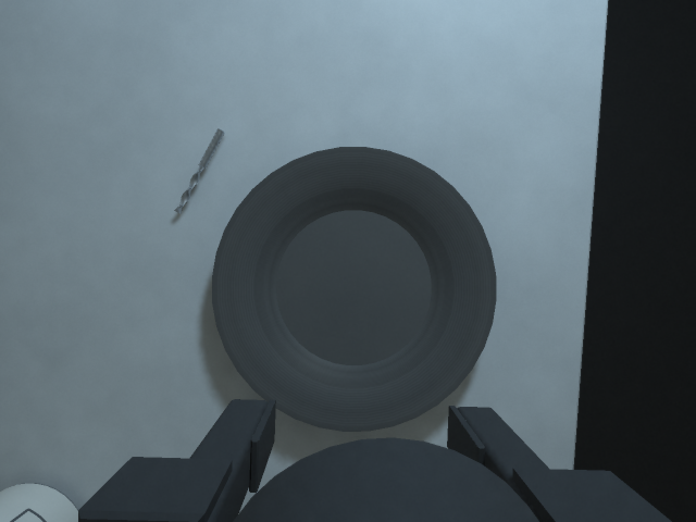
<question>Depth estimate for the surface at <274, 355>, please. Give it in inches. Round it. Format: JSON</question>
<answer>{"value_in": 11}</answer>
<question>Estimate how far from the lens the plate at pixel <353, 288> is. Give it in inches. Round it. Format: JSON</question>
<answer>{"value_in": 11}</answer>
<question>distance from camera to the surface at <389, 129>, in inches? Round it. Format: JSON</question>
<answer>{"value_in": 11}</answer>
<question>Compute the depth of the surface at <655, 377> in camera coordinates. Give it in inches. Round it. Format: JSON</question>
<answer>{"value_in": 36}</answer>
<question>How big is the depth gap between the surface at <693, 218> and the surface at <392, 48>, in inches? Round it. Format: JSON</question>
<answer>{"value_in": 25}</answer>
